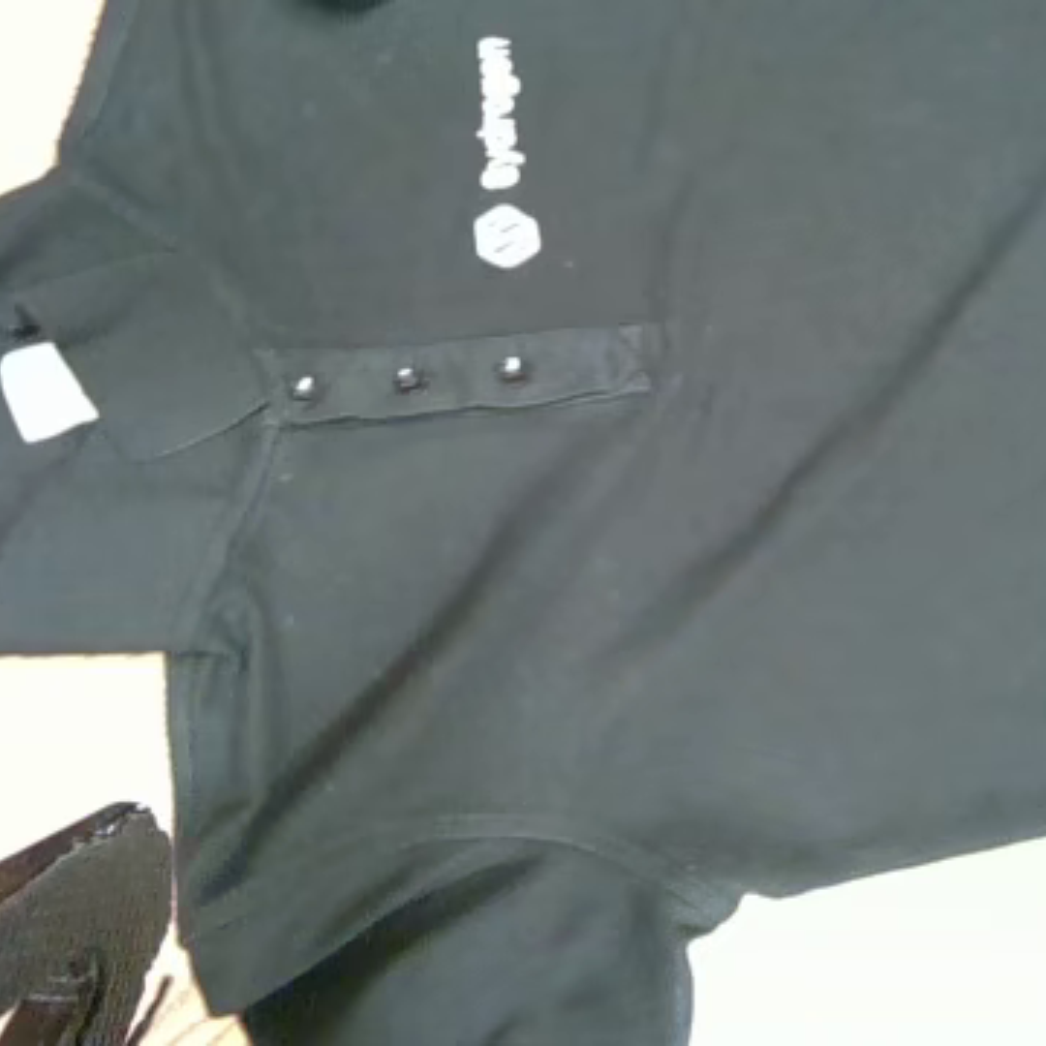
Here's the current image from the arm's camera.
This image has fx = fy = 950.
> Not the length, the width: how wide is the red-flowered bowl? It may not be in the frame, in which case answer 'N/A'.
N/A
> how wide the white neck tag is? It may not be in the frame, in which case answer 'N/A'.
26 mm
